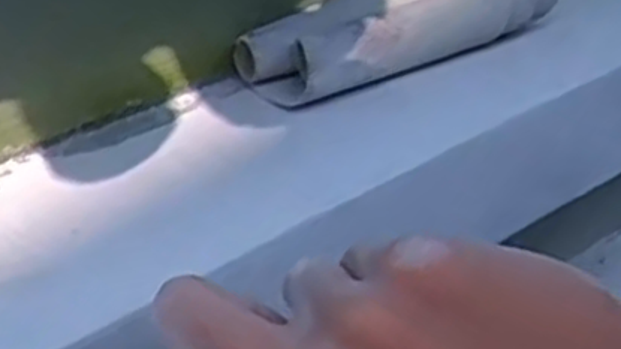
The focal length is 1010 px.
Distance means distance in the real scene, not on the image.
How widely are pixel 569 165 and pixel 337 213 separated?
0.14m

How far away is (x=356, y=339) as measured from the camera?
0.24 metres

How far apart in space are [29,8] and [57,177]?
0.06 metres

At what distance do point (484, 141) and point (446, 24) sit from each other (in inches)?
2.03

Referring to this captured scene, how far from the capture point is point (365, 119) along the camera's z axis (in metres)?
0.39

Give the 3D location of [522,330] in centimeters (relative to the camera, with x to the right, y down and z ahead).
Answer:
(5.1, 3.7, 24.6)

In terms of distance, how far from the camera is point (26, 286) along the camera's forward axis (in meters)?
0.32

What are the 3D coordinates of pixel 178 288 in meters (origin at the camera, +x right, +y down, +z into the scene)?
(-0.035, 0.030, 0.271)

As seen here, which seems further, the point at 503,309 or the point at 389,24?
the point at 389,24

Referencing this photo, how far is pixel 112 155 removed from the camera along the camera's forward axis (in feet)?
1.21

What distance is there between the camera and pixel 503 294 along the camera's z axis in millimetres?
251

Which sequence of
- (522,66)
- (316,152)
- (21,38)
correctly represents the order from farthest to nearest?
(522,66)
(316,152)
(21,38)

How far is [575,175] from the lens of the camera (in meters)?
0.46

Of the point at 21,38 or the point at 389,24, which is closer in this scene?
the point at 21,38

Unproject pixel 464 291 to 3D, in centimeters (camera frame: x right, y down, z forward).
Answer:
(3.8, 2.8, 24.9)

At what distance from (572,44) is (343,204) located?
150 mm

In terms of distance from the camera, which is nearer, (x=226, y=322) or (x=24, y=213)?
(x=226, y=322)

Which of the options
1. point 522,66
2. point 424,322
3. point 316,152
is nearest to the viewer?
point 424,322

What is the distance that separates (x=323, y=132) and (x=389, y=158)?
26 mm

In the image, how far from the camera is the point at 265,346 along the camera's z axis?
0.25m

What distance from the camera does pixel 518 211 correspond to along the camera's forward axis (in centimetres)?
45.1

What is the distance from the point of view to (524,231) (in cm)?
46.4

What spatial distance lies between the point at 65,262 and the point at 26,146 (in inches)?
2.24
